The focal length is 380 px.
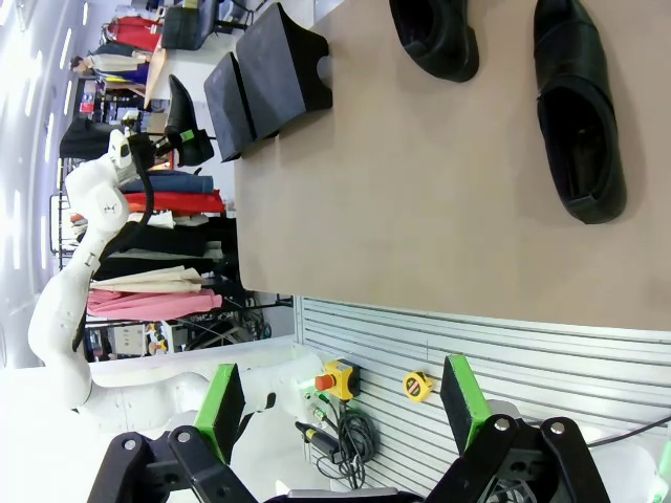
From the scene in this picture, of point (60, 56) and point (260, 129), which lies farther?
point (60, 56)

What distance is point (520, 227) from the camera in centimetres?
41.6

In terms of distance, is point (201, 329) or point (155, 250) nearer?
point (155, 250)

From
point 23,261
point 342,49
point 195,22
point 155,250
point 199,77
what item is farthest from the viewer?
point 23,261

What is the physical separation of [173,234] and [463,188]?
1.638 meters

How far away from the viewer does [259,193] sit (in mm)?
977

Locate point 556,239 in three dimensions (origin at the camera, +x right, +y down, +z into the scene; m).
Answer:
(0.248, -0.021, 0.379)

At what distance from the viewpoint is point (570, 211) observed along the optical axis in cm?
29.1

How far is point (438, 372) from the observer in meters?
0.703

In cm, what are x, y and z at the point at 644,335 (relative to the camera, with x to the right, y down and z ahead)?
(41.8, 10.5, 38.5)

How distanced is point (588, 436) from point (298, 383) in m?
0.702

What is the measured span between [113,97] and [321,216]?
5.334 metres

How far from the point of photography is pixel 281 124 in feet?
2.418

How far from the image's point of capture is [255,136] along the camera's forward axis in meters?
0.844

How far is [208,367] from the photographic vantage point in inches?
74.48

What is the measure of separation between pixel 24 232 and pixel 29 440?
4.798 m

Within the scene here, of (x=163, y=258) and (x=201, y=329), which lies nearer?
(x=163, y=258)

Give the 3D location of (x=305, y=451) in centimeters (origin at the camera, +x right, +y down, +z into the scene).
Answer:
(-9.8, 64.6, 116.2)

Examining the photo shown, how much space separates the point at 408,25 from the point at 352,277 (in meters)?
0.430

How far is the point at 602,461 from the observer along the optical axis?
38.7cm

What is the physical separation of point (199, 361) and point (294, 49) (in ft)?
5.595

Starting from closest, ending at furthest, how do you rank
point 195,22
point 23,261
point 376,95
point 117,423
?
point 376,95
point 117,423
point 195,22
point 23,261

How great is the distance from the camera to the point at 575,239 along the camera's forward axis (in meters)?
0.360
